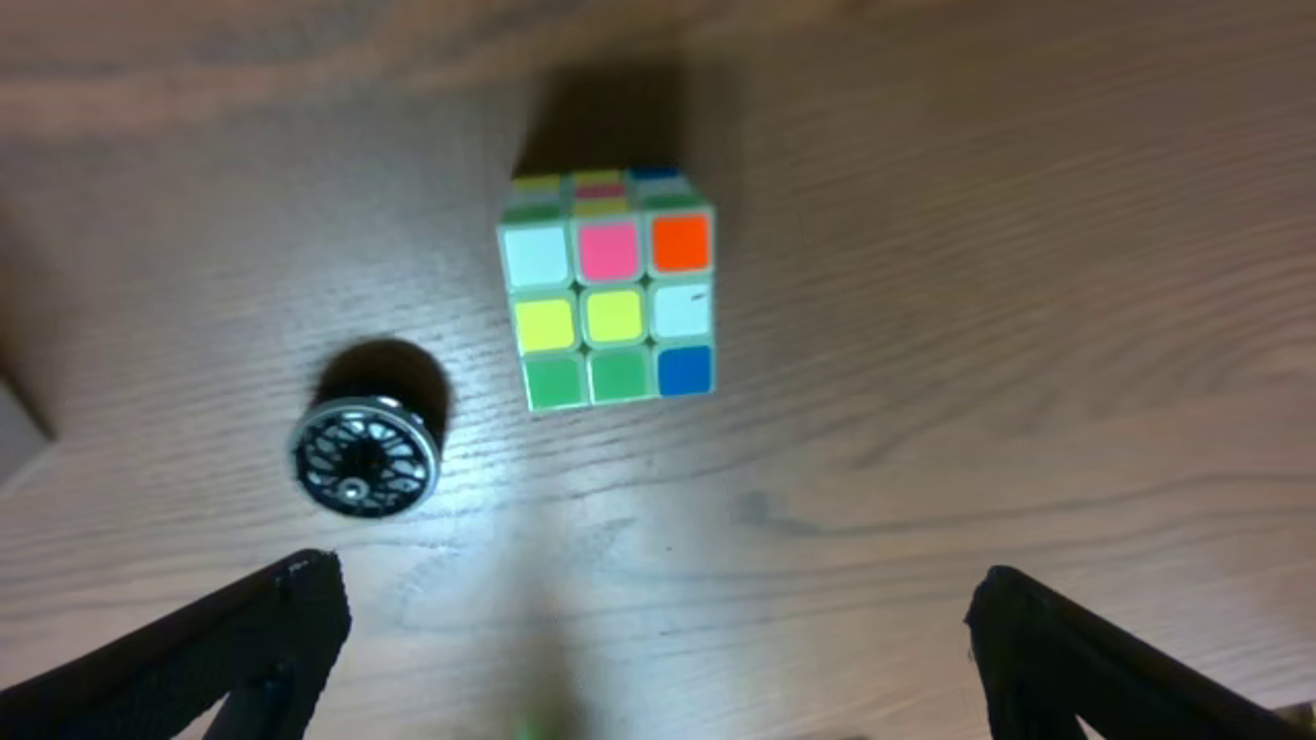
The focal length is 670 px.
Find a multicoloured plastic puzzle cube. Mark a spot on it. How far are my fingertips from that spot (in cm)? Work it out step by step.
Where the fingertips would meet: at (650, 612), depth ~ 9.5 cm
Multicoloured plastic puzzle cube: at (605, 233), depth ~ 17.0 cm
Ahead = object depth - fingertip depth = 17.0 - 9.5 = 7.5 cm
Right of the fingertips ~ -1.2 cm
Down from the fingertips ~ -6.9 cm
Distance = sqrt(ahead**2 + right**2 + down**2) = sqrt(7.5**2 + (-1.2)**2 + (-6.9)**2) = 10.3 cm
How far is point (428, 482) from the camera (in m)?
0.234
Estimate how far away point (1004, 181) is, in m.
0.238
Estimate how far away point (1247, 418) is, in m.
0.308
